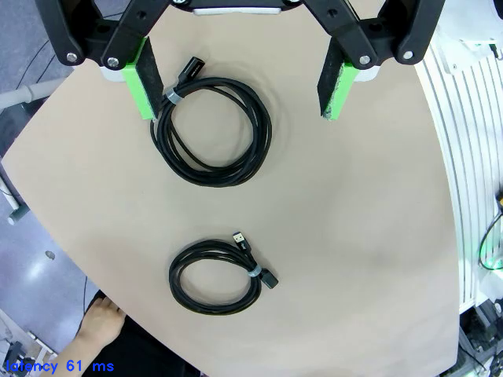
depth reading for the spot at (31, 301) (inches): 69.3
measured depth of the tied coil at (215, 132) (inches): 13.0
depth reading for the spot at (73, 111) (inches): 12.3
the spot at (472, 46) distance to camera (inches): 14.9
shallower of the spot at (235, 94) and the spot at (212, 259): spot at (235, 94)
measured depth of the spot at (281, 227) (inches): 15.1
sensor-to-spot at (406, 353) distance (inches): 21.9
